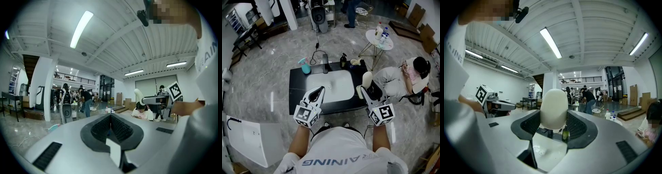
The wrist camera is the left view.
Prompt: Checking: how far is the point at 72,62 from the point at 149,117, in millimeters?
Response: ~3309 mm.

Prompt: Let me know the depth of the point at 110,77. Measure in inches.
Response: ~147.3 in.

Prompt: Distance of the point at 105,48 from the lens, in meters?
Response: ~1.429 m.

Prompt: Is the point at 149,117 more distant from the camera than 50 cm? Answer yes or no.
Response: Yes.

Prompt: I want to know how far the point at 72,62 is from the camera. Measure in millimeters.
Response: ~2007 mm.

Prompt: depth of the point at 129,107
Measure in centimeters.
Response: ~418.0 cm.

